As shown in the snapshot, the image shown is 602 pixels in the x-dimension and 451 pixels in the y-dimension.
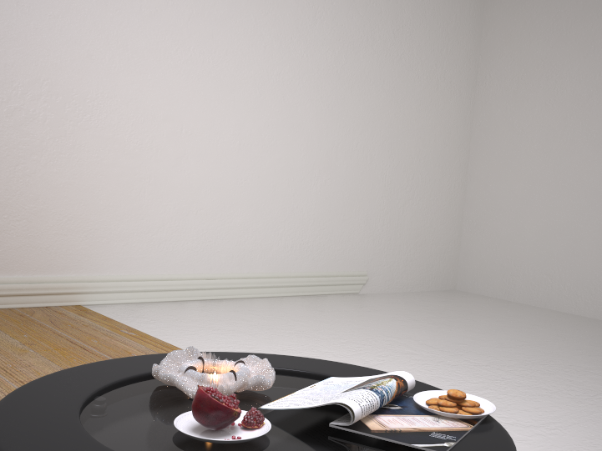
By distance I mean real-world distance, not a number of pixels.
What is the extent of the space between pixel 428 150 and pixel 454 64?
0.84m

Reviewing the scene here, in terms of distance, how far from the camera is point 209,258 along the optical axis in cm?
520

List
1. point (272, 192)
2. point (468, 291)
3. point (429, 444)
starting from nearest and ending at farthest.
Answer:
point (429, 444)
point (272, 192)
point (468, 291)

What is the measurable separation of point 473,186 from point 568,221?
1047 mm

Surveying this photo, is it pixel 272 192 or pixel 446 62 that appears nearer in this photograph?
pixel 272 192

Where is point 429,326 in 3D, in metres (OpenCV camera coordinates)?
(0.87, 0.68, 4.94)

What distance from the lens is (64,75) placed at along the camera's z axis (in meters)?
4.44

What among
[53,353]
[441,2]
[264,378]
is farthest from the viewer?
[441,2]

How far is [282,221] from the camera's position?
18.3 ft

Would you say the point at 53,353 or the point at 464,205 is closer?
the point at 53,353

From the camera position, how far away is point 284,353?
383 cm

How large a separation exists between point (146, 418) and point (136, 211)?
11.8 feet

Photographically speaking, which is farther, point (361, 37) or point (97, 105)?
point (361, 37)

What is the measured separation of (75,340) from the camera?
12.2ft

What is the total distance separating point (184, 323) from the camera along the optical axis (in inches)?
173

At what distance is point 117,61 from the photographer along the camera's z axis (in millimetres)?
4629

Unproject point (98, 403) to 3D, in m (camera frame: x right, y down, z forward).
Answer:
(-0.38, 0.33, 1.41)

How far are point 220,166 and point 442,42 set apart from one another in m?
2.56

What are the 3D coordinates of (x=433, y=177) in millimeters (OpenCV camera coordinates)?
(1201, -430, 6624)

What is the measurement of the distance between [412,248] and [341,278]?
883 mm

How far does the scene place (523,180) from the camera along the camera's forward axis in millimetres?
6456

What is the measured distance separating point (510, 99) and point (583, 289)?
183 centimetres

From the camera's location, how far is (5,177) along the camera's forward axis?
4.29 metres
